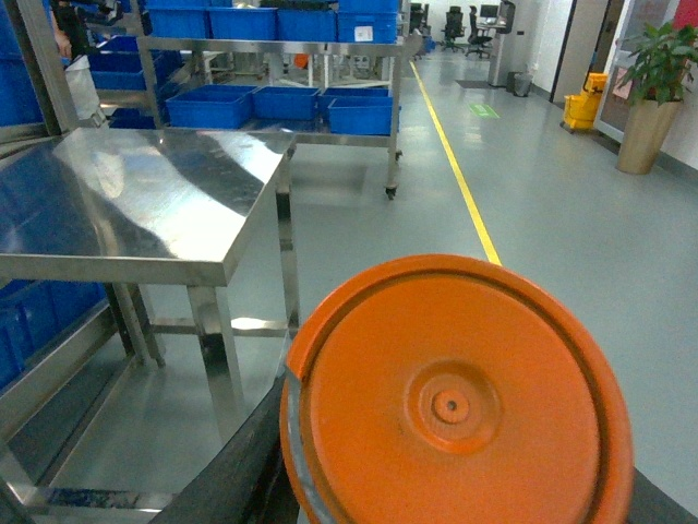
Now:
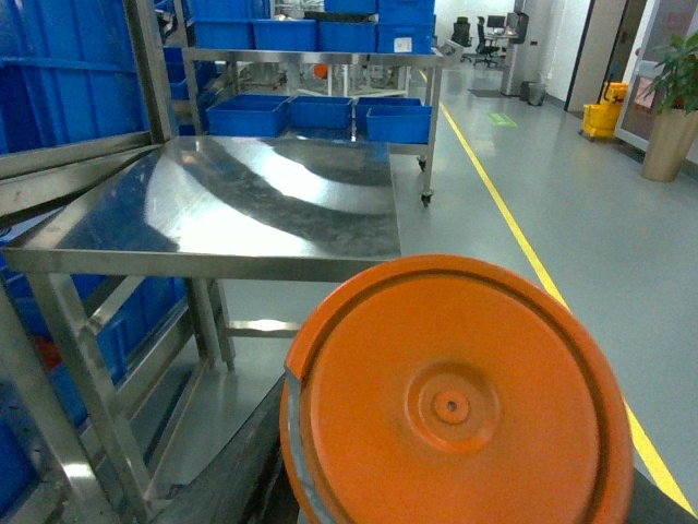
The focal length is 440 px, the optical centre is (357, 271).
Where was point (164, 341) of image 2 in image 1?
[75, 338]
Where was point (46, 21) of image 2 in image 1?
out of view
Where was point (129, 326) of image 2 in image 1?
[31, 324]
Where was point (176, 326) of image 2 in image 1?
[93, 324]
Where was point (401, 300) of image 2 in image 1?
moved
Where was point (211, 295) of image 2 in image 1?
[131, 291]
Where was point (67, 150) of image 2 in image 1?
out of view
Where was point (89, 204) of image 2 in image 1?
out of view
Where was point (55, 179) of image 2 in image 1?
out of view
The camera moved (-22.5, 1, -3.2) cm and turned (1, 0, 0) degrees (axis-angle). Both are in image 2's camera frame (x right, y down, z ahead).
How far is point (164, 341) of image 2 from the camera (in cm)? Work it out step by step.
In image 1: (75, 338)
Lens distortion: small
Corrected for the turn = (75, 338) rotated by (-1, 0, 0) degrees = (74, 346)
Disparity in x = 74 − 164 = -90 px
Pixels from centre = 74 − 357 = -283 px
Depth = (focal length × move right − pixels from centre × move ahead) / disparity = (440 × (-22.5) − (-283) × (-3.2)) / (-90) = (-9900 − 905.6) / (-90) = -10805.6 / (-90) = 120.1 cm
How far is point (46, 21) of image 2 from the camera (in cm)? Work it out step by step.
In image 1: out of view, so can't triangulate
Depth ≈ 76.8 cm
